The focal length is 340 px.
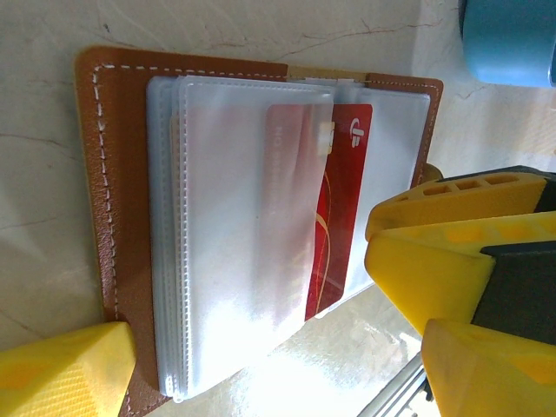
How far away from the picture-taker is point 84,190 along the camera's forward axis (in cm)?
7.7

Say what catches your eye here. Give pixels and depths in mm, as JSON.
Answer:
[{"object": "red credit card", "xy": [343, 200], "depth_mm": 131}, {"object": "blue oval tray", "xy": [512, 39], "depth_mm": 161}]

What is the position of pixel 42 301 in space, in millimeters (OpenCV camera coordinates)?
(-53, 21, 78)

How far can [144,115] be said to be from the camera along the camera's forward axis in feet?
0.247

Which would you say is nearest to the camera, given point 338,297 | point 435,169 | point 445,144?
point 338,297

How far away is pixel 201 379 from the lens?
105mm

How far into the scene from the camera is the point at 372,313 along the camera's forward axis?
218mm

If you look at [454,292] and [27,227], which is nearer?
[27,227]

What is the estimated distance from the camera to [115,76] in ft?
0.227

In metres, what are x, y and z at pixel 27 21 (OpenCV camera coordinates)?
(-0.045, -0.034, 0.062)

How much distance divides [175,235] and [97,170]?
0.90 inches

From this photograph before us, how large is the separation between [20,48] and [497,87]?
0.969 ft

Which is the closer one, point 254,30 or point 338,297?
point 254,30

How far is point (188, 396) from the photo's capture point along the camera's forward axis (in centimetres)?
10.4

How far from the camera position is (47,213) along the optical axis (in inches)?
2.88

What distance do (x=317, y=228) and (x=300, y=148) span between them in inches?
1.33

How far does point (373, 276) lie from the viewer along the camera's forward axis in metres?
0.115

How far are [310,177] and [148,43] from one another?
0.197ft
